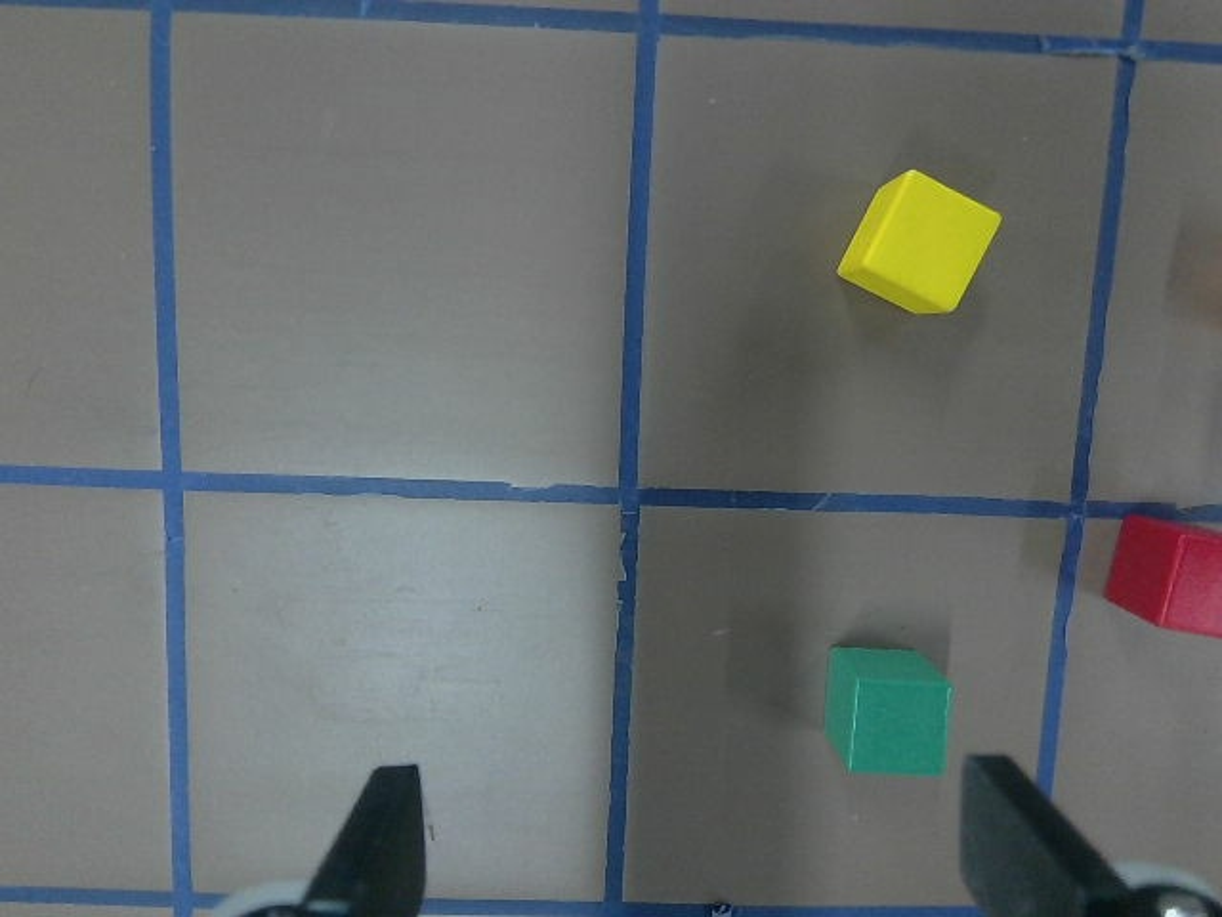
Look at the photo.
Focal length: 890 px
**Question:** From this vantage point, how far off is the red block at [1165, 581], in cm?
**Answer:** Depth: 44.0 centimeters.

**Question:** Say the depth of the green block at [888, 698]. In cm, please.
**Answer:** Approximately 43.9 centimeters.

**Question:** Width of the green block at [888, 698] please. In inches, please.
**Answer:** About 2.5 inches, judging by the image.

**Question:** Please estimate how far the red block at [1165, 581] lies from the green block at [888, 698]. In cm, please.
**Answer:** The distance is about 15.0 centimeters.

